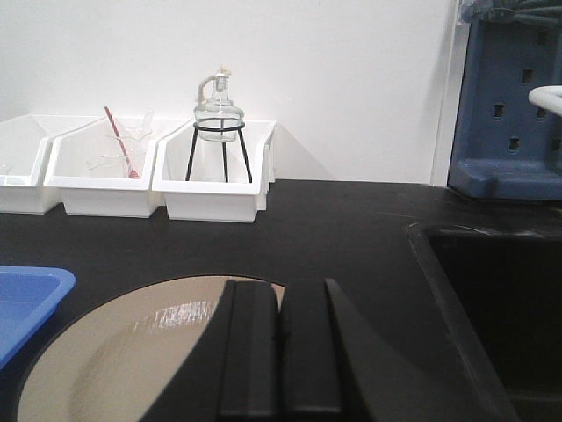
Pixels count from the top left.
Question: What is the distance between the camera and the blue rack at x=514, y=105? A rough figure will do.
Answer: 733 millimeters

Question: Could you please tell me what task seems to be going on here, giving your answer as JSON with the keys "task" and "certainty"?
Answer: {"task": "unclear; the gripper is over a dark lab-style bench and is not visibly holding anything", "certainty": "low"}

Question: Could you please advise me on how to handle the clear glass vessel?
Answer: Gently, keeping it upright.

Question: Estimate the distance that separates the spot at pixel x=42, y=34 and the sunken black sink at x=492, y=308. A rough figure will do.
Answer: 878 millimeters

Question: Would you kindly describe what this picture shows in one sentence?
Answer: A dark gripper reaches over a black countertop with a round beige object and part of a blue object nearby, while white bins, a clear glass vessel on a black tripod stand and a blue panel sit towards the back beside a black sink-like recess.

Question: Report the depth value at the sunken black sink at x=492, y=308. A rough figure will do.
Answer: 648 millimeters

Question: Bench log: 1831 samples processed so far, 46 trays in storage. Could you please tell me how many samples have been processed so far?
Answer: 1831 samples

